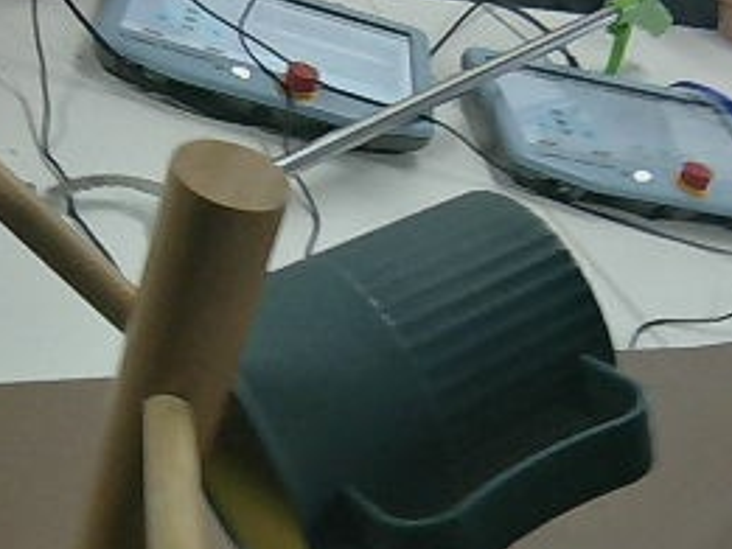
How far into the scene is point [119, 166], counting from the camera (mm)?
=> 981
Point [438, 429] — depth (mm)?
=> 303
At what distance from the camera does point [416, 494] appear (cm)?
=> 30.1
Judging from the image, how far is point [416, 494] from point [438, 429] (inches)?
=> 0.6
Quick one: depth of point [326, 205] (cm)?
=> 103.4
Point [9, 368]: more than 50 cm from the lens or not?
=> Yes
